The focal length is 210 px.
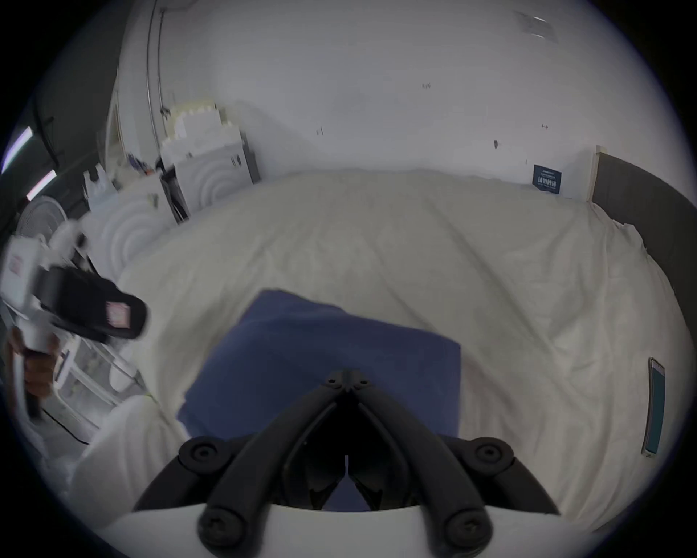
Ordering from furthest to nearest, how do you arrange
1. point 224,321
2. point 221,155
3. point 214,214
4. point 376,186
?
point 221,155 → point 214,214 → point 376,186 → point 224,321

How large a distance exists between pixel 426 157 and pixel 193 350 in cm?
116.1

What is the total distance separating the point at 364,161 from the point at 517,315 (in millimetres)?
1127

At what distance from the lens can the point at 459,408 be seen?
132 millimetres

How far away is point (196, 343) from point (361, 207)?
0.44 meters

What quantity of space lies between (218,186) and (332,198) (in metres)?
1.03

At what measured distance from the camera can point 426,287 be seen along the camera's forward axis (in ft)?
0.82

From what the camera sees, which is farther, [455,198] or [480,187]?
[480,187]

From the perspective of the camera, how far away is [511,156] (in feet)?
2.22

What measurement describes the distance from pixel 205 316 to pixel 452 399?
32.5cm

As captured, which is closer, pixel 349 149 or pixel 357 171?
pixel 357 171

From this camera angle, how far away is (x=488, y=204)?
1.451ft

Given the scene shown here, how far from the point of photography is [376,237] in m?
0.36

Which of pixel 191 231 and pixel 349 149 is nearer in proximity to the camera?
pixel 191 231

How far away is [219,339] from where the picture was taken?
22.2cm

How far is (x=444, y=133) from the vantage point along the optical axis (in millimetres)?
776

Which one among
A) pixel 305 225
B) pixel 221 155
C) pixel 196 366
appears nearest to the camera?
pixel 196 366

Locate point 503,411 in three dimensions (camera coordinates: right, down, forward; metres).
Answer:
(0.132, 0.113, 0.119)

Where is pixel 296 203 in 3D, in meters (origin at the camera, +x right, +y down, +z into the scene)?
(-0.164, -0.235, 0.599)

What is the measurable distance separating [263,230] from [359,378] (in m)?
0.46

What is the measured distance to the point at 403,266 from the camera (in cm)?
28.7

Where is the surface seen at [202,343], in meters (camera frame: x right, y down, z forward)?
(-0.192, 0.085, 0.219)

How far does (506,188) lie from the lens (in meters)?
0.60
